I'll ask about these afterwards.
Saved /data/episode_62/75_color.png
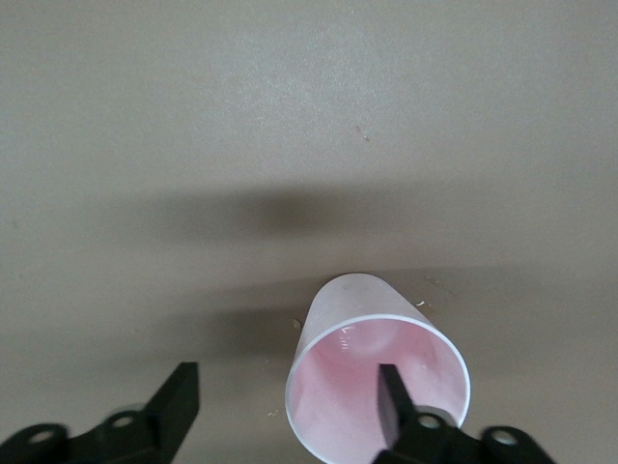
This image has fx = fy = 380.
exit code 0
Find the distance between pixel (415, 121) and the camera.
Approximately 0.206 meters.
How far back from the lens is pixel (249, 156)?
Close to 0.208 meters.
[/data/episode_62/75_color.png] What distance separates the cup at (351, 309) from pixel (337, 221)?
Estimated: 0.074 meters.
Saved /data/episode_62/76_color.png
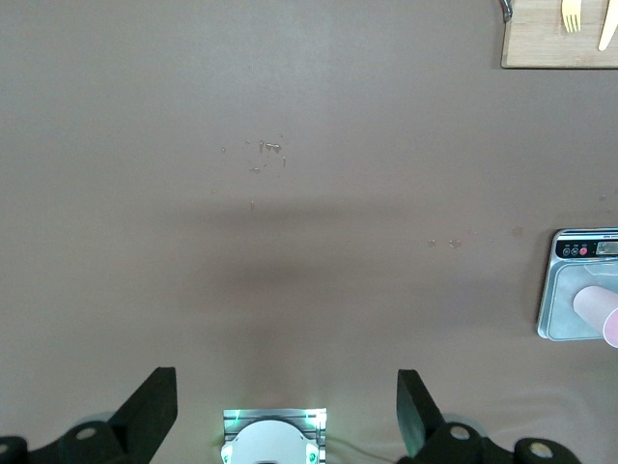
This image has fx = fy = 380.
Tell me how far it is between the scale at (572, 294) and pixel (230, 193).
~0.589 meters
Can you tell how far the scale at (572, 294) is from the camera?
That's 0.624 meters.
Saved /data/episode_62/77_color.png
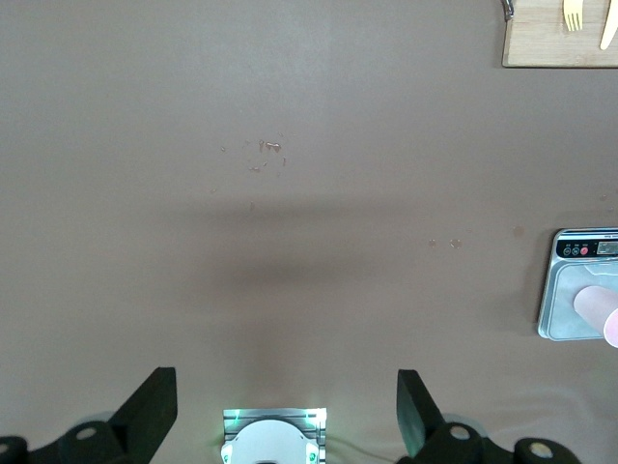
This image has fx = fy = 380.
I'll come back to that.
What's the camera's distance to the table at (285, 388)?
It's roughly 0.688 meters from the lens.
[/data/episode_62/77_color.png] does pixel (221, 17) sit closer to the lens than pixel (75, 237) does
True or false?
True.
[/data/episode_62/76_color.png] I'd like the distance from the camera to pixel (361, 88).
About 0.544 meters from the camera.
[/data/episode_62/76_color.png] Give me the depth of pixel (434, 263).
Somewhere near 0.630 meters.
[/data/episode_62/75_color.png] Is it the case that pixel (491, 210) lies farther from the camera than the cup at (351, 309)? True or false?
True.
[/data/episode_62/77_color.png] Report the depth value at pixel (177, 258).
0.603 meters from the camera.
